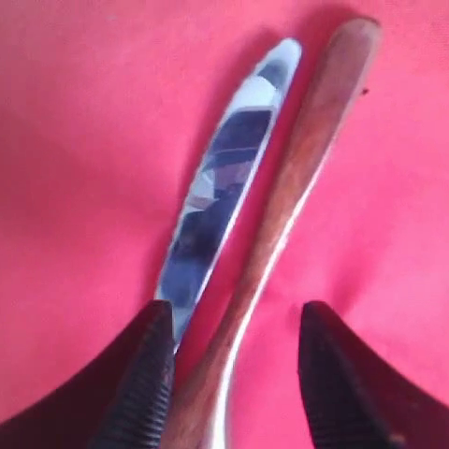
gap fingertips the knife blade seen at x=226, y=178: 4.7 cm
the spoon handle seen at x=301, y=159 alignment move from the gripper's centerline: 1.9 cm to the right, 3.8 cm up
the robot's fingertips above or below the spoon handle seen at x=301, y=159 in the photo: below
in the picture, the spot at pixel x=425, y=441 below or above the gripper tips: below
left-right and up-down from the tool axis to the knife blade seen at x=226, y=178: 0.3 cm to the left, 3.2 cm up
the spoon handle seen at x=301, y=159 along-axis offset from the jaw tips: 3.4 cm
